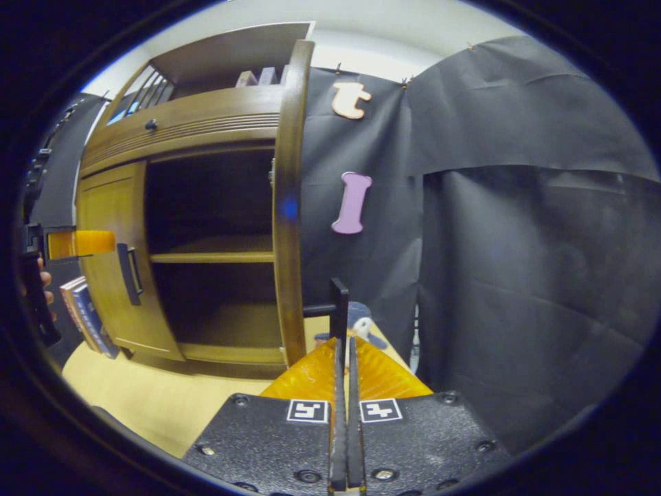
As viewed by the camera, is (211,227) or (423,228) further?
(423,228)

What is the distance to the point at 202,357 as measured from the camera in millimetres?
443

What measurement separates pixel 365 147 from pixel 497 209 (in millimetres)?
719

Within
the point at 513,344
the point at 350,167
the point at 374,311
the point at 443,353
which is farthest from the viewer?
the point at 374,311

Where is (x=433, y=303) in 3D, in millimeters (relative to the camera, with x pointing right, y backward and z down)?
(474, -912, 290)

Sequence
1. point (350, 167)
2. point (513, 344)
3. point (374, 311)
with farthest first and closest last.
point (374, 311) > point (350, 167) > point (513, 344)

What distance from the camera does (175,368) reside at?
464 millimetres

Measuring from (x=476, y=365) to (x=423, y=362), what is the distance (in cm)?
41.7

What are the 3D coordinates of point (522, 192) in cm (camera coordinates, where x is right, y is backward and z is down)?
(52.8, -42.1, -18.2)

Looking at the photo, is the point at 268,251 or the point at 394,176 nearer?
the point at 268,251

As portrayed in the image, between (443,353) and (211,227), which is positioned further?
(443,353)

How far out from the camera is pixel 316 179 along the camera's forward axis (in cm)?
101.5

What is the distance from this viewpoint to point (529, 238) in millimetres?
419

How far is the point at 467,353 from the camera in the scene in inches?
23.71

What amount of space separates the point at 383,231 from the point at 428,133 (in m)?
0.595

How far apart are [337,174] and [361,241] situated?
0.400 metres

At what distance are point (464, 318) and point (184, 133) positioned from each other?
3.191ft

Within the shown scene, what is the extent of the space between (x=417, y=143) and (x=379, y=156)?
0.695 feet

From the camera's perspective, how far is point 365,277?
116.1 cm

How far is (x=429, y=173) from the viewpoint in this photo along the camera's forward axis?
861mm

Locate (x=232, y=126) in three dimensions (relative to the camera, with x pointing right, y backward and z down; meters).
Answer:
(-0.176, -0.307, -0.243)

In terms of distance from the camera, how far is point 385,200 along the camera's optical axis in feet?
3.487

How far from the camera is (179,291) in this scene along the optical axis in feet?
2.262
